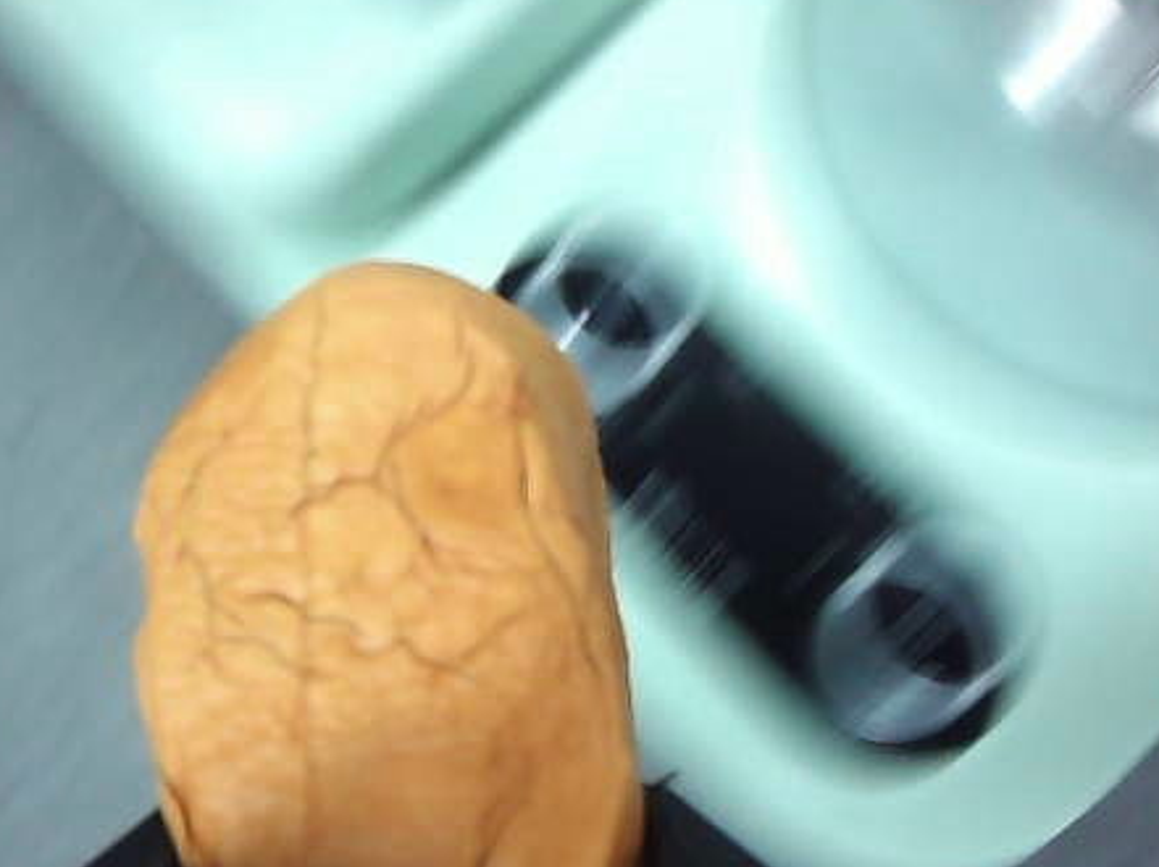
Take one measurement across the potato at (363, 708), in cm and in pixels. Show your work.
Physical size ≈ 4.2 cm
Edges: (147, 736), (627, 675)
Size in pixels = √((627 − 147)² + (736 − 675)²) = 484 px
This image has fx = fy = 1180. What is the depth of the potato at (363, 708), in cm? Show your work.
Depth = focal length × physical size / size in pixels = 1180 × 4.2 / 484 = 10.2 cm
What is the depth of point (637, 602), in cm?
24.5
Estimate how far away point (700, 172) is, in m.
0.258
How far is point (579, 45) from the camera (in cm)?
26.2
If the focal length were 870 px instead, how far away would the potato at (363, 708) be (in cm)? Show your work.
Depth = focal length × physical size / size in pixels = 870 × 4.2 / 484 = 7.5 cm
